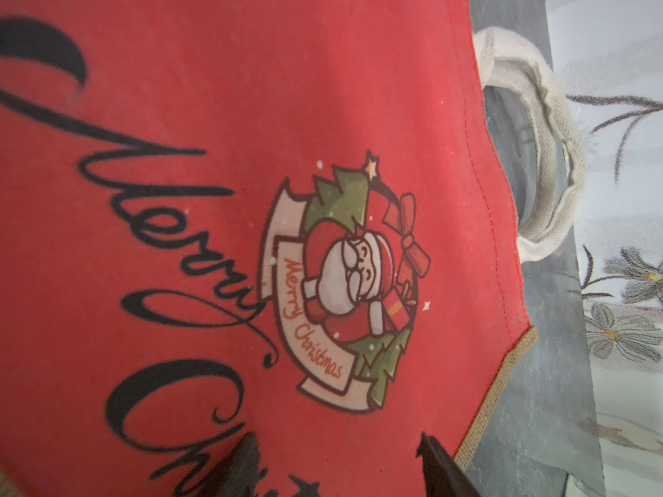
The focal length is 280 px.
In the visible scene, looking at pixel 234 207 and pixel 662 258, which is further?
pixel 662 258

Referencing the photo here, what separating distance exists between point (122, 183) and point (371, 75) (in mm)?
99

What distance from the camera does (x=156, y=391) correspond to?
0.251 feet

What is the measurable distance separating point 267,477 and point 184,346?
0.174ft

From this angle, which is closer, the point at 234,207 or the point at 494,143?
the point at 234,207

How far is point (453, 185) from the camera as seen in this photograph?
161mm

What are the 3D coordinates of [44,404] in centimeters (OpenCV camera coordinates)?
(-6.5, 3.3, 6.4)

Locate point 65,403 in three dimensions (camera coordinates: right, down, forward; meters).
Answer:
(-0.062, 0.034, 0.066)

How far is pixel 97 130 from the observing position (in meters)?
0.065

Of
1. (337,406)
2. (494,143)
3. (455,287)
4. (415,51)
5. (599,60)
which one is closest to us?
(337,406)

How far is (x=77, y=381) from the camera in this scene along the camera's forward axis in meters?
0.067

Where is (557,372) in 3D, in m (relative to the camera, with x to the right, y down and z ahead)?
(0.283, 0.145, 0.345)

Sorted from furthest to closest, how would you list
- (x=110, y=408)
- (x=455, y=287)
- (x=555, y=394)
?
1. (x=555, y=394)
2. (x=455, y=287)
3. (x=110, y=408)

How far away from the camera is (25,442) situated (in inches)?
2.46

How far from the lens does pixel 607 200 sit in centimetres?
36.0

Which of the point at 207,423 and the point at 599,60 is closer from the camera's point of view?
the point at 207,423

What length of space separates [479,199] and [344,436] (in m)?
0.151

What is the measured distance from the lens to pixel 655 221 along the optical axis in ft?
1.115

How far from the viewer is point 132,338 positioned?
73 millimetres

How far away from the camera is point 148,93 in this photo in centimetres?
7.0

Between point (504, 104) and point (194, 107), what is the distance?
22.3cm

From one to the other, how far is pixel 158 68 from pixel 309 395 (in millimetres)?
108

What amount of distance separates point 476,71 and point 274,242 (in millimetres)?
169
